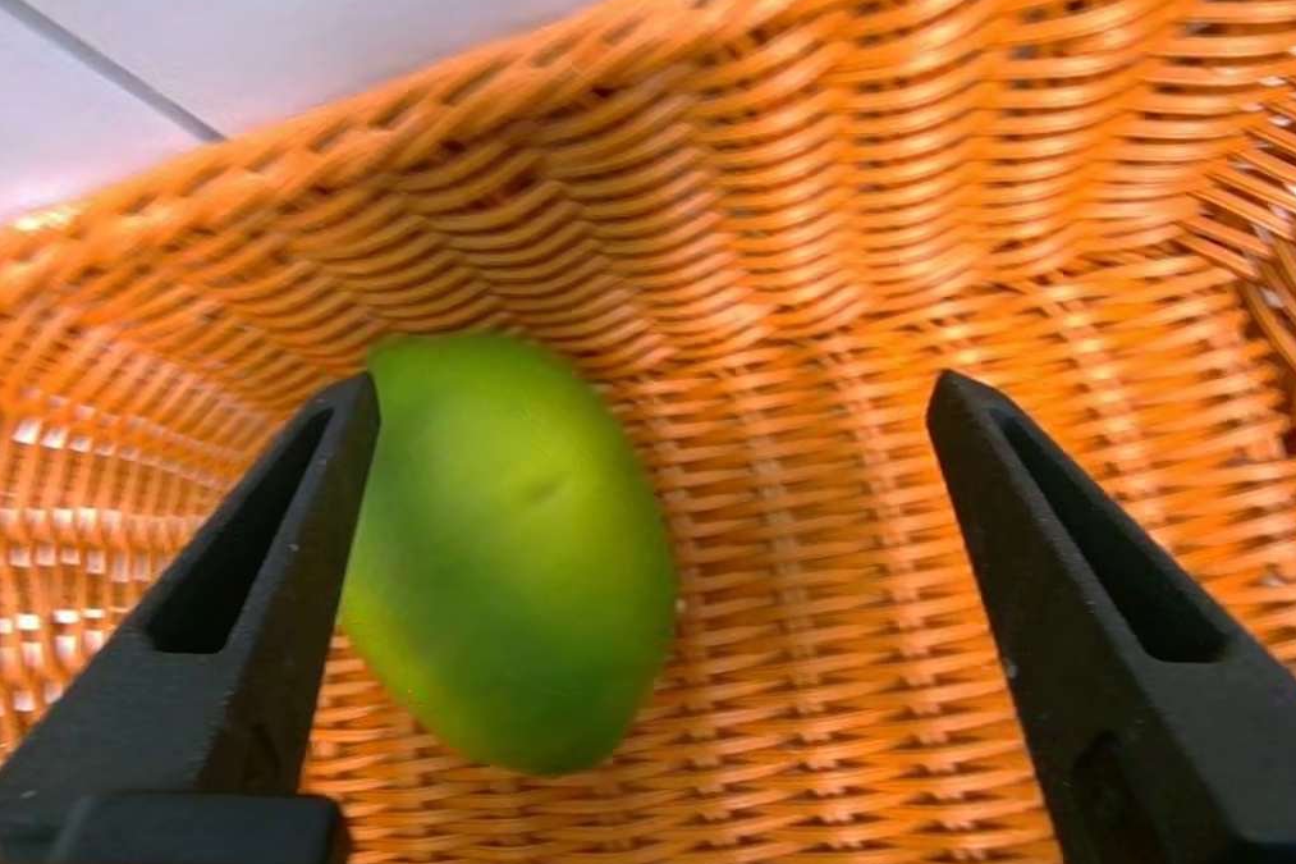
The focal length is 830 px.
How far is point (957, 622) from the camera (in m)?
0.174
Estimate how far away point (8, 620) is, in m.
0.163
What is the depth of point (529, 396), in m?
0.158
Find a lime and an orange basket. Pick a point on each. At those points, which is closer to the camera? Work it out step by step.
Lime: at (507, 544), depth ≈ 14.7 cm
Orange basket: at (905, 289), depth ≈ 17.5 cm
Comparison: 14.7 < 17.5
Answer: lime
